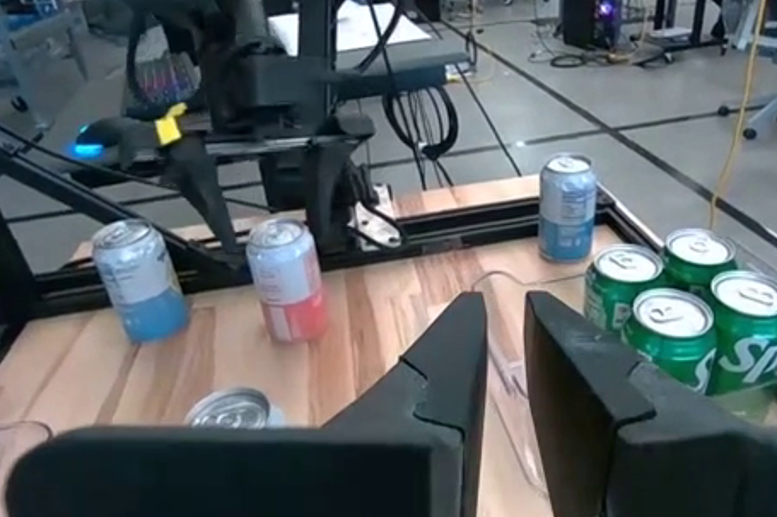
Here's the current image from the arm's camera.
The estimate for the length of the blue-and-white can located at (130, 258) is 13.3cm.
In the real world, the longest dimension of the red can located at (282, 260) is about 12.8cm.
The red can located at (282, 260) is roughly 6.4cm across.
